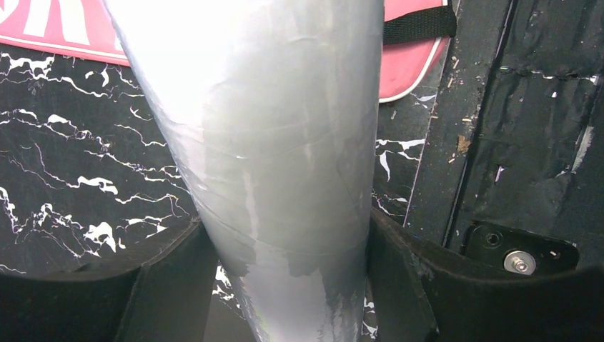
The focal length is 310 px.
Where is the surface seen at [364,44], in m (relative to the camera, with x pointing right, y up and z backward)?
(0.015, 0.029, -0.072)

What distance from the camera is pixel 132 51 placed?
0.069 meters

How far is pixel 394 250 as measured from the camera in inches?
3.83

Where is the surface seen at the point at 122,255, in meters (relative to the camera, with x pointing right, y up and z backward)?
(-0.049, -0.023, -0.083)

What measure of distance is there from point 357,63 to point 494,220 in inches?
8.57

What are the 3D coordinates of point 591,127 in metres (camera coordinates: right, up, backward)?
(0.197, 0.030, -0.212)

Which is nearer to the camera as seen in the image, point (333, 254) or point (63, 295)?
point (63, 295)

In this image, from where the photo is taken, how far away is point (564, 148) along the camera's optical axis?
21.8cm

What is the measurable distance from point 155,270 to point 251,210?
29mm

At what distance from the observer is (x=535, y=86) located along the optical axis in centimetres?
22.1

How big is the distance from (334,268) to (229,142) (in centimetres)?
5.8

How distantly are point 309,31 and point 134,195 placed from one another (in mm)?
302

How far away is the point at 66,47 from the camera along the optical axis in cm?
29.4

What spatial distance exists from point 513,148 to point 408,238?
0.592 feet

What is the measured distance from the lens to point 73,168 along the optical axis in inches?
12.67

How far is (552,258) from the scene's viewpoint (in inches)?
8.71

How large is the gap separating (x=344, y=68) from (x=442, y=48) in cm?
17.5

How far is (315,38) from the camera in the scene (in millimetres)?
64

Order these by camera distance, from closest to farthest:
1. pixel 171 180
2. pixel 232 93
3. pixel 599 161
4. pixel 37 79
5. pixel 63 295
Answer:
pixel 63 295 → pixel 232 93 → pixel 599 161 → pixel 171 180 → pixel 37 79

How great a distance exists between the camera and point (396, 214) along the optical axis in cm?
24.8

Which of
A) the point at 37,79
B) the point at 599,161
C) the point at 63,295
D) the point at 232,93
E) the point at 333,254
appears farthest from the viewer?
the point at 37,79

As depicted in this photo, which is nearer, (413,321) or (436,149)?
(413,321)

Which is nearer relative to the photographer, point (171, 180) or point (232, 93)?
point (232, 93)
